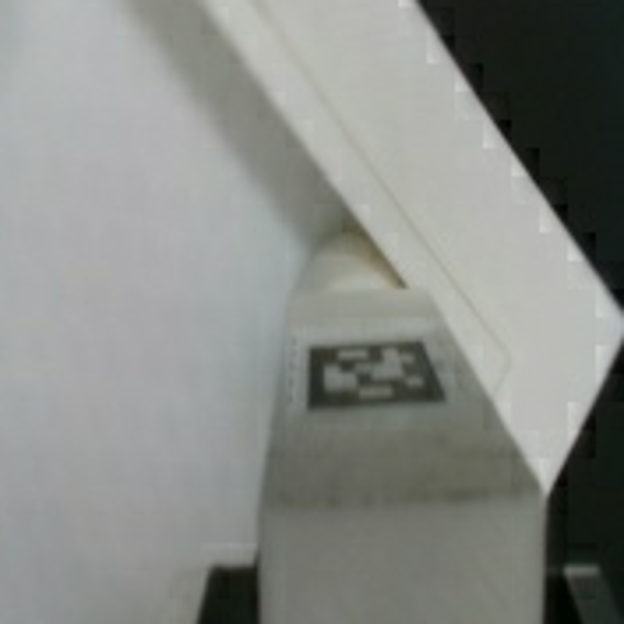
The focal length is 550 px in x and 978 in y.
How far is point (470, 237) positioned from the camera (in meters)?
0.121

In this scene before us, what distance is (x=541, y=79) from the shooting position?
0.144m

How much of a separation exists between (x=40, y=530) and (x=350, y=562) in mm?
130

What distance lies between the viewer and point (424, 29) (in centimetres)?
11.4

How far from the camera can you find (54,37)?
0.141 m

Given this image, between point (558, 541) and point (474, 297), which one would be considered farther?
point (558, 541)

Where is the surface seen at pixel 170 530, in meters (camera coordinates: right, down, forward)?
(-0.040, 0.035, 0.162)

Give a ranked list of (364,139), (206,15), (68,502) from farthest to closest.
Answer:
1. (68,502)
2. (206,15)
3. (364,139)

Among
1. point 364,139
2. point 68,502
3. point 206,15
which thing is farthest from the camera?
point 68,502

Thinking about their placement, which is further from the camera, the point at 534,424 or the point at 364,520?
the point at 534,424

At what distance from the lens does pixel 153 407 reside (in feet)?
0.513

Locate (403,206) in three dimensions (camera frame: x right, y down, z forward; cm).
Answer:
(2.0, -1.3, 12.0)

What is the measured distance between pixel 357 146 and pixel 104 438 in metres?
0.087

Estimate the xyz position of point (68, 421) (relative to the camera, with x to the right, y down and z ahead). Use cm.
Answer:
(-6.6, 1.7, 15.7)

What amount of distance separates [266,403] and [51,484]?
0.200 feet

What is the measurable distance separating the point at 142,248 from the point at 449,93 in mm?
82

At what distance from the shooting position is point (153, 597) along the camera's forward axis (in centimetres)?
16.5

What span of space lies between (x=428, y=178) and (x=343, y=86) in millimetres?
21

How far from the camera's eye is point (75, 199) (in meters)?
0.147

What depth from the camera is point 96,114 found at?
0.144 meters

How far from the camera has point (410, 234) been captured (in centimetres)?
12.2

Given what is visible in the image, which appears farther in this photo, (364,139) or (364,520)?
(364,139)
